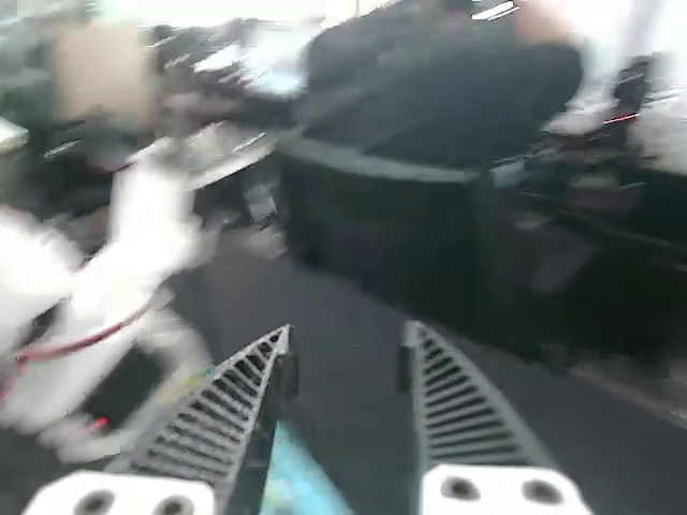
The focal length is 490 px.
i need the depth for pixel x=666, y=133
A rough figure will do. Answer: ~100 centimeters
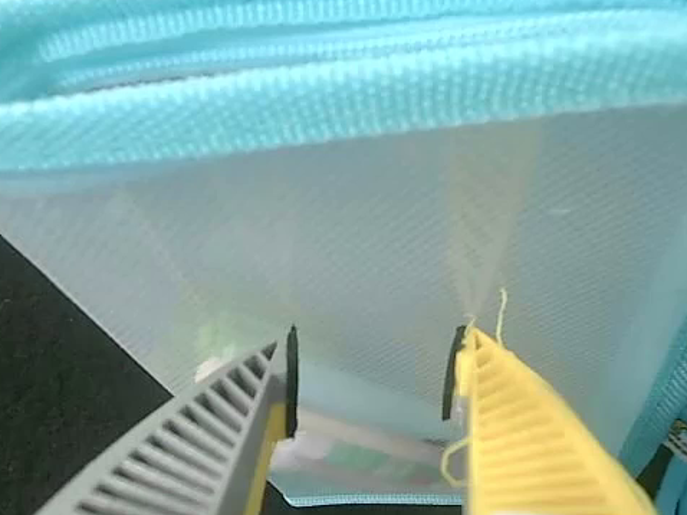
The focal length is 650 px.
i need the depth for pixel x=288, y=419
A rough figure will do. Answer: ~15 centimeters
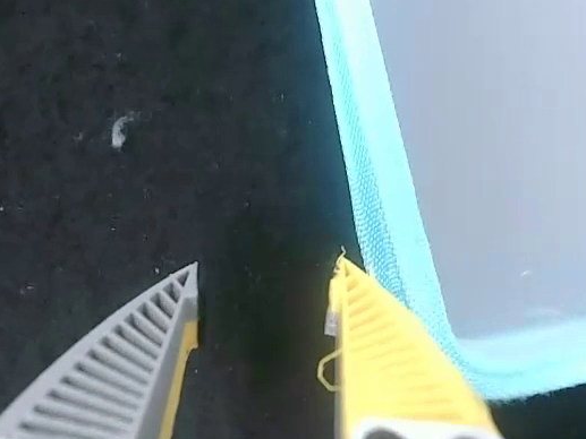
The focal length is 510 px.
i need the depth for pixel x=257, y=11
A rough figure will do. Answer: ~17 centimeters
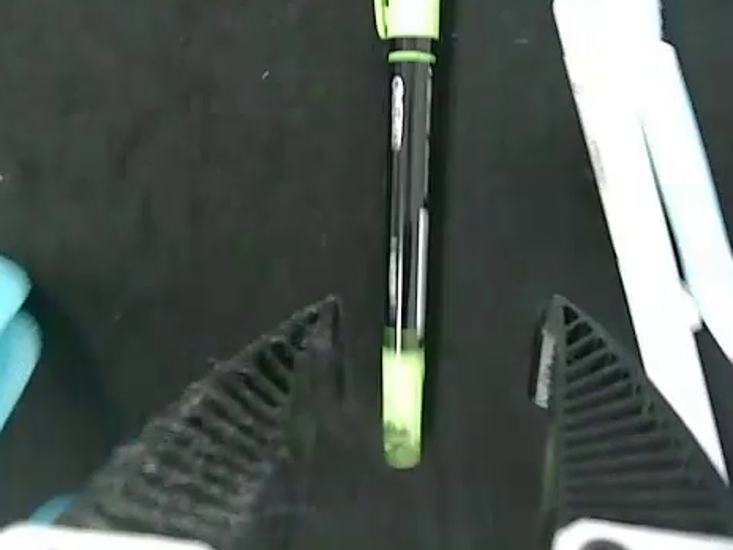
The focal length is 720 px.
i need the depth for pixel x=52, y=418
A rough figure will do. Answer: ~21 centimeters
